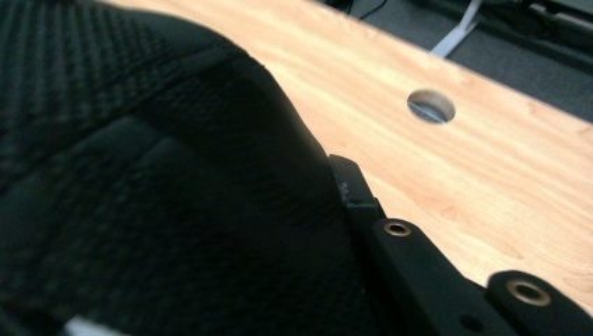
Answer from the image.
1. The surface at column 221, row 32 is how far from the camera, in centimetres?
38 centimetres.
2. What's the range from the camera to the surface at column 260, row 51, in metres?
0.36 metres.
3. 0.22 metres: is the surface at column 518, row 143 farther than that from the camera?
Yes.
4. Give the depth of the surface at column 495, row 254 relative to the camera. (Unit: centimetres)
23 centimetres.
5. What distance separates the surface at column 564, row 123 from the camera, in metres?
0.31 metres.
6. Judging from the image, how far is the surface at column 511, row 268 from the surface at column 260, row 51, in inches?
13 inches.
